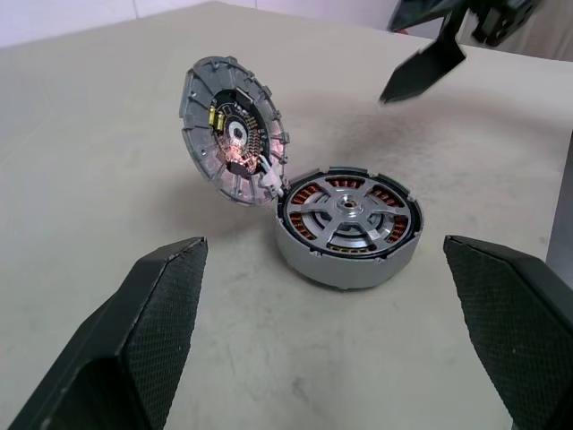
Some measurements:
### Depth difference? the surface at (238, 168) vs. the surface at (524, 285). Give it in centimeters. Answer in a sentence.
The depth offset of the surface at (238, 168) relative to the surface at (524, 285) is 11.4 centimeters.

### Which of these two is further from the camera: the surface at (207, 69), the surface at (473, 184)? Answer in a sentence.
Out of the surface at (207, 69) and the surface at (473, 184), the one further from the camera is the surface at (473, 184).

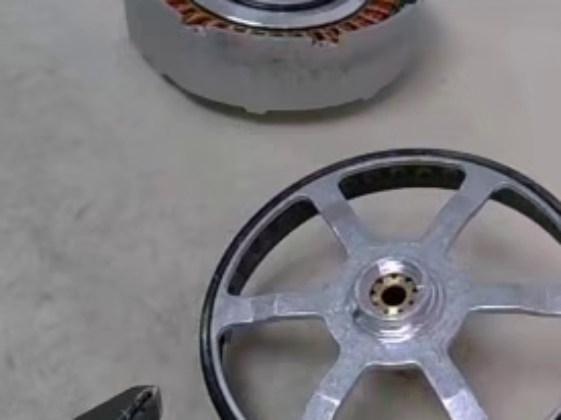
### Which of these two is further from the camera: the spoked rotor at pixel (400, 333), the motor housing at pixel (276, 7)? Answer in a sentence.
Out of the spoked rotor at pixel (400, 333) and the motor housing at pixel (276, 7), the one further from the camera is the motor housing.

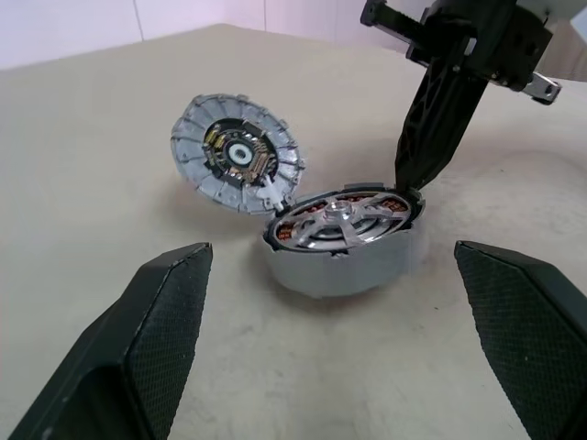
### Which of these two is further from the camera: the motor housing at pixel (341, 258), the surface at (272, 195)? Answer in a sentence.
Out of the motor housing at pixel (341, 258) and the surface at (272, 195), the one further from the camera is the surface at (272, 195).

